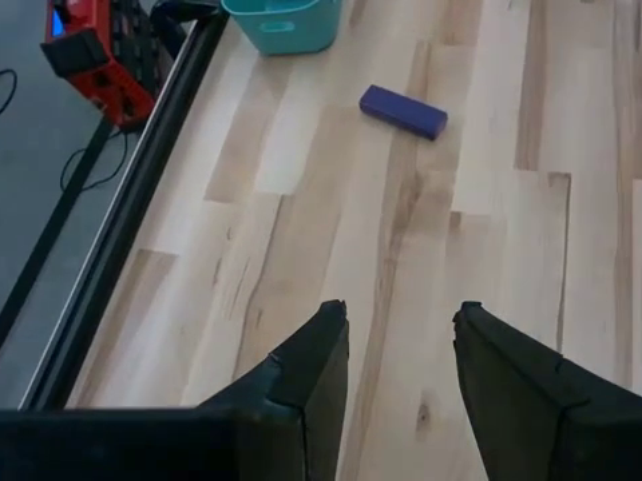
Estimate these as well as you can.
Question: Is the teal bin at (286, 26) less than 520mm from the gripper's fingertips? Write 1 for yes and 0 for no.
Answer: 1

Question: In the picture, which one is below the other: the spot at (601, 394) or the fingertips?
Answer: the spot at (601, 394)

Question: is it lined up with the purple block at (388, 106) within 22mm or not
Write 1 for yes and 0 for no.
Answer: 0

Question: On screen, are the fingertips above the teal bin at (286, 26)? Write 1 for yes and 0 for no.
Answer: 0

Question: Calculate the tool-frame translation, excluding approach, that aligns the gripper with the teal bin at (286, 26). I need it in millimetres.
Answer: left by 83mm / up by 110mm

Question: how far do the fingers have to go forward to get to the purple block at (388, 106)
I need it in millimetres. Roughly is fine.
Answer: around 298mm

